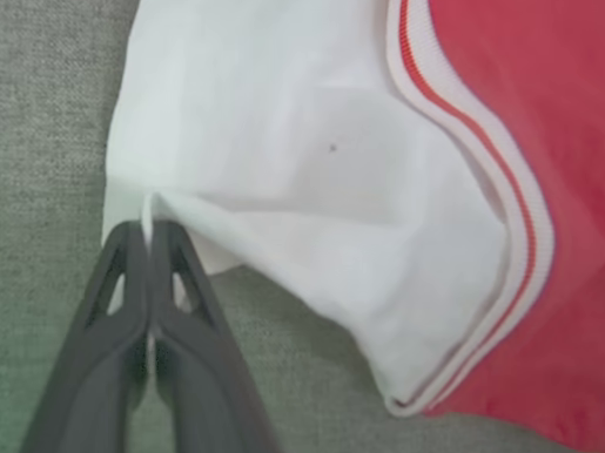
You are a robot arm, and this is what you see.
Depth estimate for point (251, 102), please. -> Approximately 13.5 centimetres
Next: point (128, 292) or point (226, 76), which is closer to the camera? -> Point (128, 292)
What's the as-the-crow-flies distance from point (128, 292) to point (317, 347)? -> Approximately 7.4 centimetres
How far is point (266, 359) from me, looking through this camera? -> Approximately 13.9 centimetres
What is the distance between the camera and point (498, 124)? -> Approximately 16.2 centimetres
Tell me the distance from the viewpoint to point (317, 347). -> Approximately 14.6 centimetres
